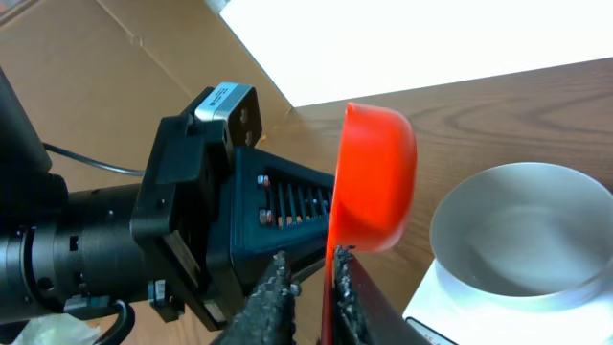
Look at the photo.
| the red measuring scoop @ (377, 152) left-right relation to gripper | Right. |
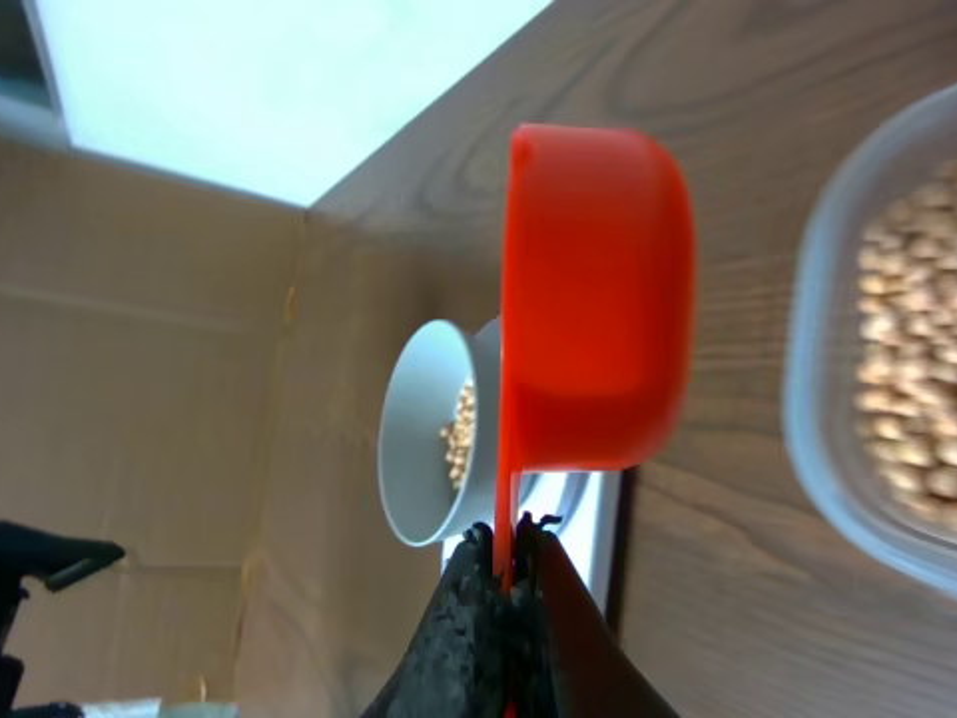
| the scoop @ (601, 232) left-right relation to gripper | Right. |
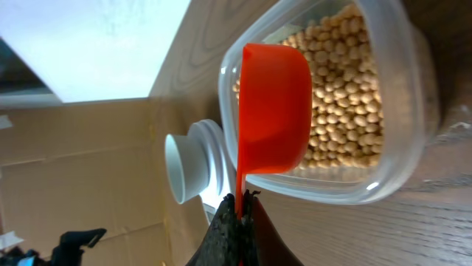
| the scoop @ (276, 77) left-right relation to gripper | Right. |
